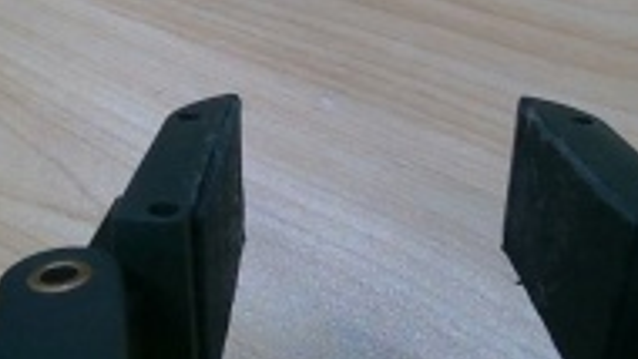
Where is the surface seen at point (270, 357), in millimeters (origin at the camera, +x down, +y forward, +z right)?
(30, 127, -8)

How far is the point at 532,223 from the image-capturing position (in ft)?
0.317

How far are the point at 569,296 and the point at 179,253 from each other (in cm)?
4.5

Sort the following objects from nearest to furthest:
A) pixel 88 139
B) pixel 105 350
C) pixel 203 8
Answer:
pixel 105 350, pixel 88 139, pixel 203 8

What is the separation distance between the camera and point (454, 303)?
0.134 metres

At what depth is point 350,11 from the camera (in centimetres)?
17.9

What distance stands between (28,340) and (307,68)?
0.374 feet

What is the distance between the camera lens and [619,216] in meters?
0.074

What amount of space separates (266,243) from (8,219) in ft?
0.166

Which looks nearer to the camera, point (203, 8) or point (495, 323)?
point (495, 323)

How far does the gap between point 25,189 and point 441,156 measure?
8.5 cm

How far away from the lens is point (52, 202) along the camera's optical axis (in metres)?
0.145

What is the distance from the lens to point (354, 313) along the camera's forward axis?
133mm

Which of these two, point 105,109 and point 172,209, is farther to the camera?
point 105,109

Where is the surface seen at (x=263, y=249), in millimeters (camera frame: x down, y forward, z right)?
(13, 140, -11)

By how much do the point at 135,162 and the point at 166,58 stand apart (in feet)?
0.098

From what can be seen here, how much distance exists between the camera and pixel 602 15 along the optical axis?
0.180 m

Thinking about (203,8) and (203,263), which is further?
(203,8)

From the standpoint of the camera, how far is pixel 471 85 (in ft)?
0.541

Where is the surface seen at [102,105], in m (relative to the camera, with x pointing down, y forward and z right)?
(-0.016, 0.160, -0.048)

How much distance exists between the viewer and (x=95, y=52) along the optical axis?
0.555ft

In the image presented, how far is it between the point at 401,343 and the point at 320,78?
0.212 feet

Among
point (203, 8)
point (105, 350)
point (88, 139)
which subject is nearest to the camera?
point (105, 350)
